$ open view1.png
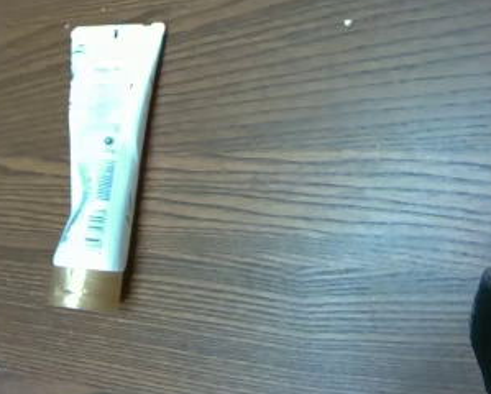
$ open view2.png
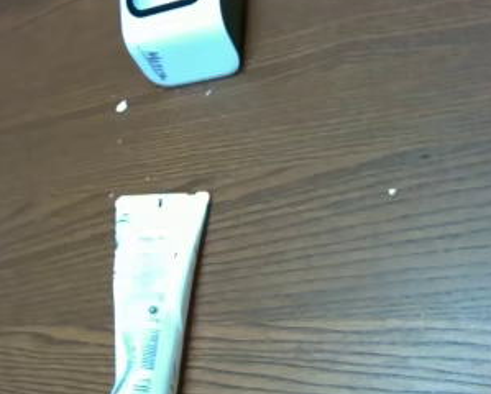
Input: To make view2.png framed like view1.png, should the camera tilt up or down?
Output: Down.
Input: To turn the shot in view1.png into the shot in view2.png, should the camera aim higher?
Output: Yes.
